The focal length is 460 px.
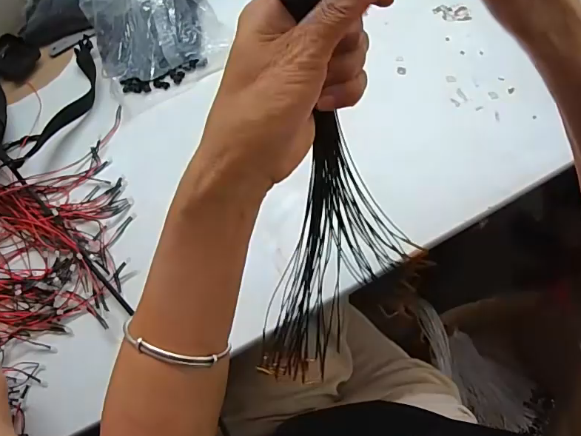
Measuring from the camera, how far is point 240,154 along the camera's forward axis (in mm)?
208

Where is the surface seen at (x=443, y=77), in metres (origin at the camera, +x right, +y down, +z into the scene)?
(0.167, -0.160, 0.472)

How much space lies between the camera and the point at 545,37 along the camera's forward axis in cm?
16.6

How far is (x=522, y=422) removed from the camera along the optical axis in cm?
89.9

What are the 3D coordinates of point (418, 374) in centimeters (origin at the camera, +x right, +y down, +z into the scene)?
(16.6, 20.2, 55.1)

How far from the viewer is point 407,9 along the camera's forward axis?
0.519m

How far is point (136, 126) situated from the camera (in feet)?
1.576

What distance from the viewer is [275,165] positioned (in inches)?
8.85

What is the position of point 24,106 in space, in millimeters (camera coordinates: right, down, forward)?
(-350, -155, 517)

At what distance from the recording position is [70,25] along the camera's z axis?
1.810 feet

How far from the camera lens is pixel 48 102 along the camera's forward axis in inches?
20.09

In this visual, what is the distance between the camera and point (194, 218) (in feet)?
0.714
